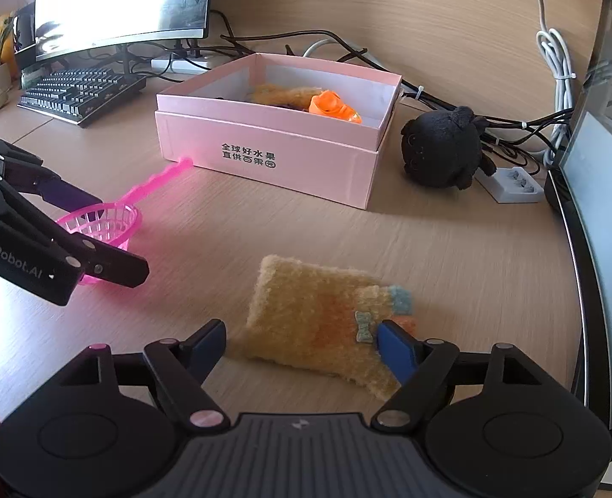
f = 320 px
The camera sees the surface at (541, 164) at a depth of three hundred fifty-one millimetres.
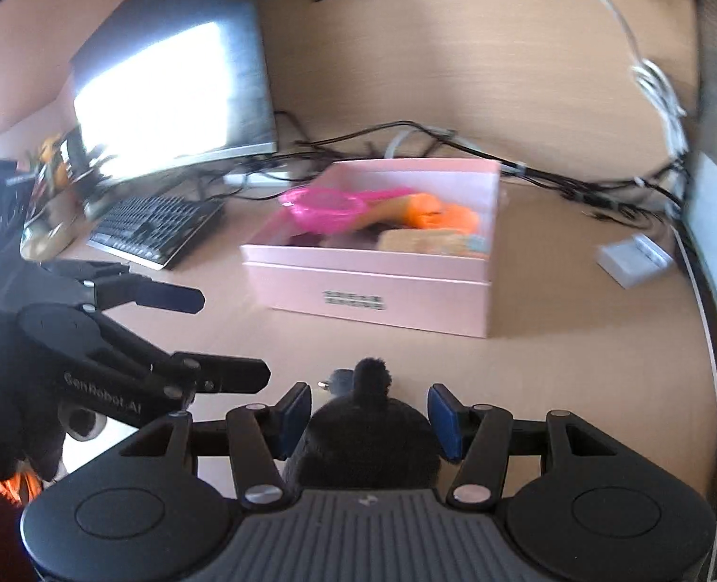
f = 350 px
The camera sees the surface at (329, 261) at a depth of two hundred fifty-nine millimetres.
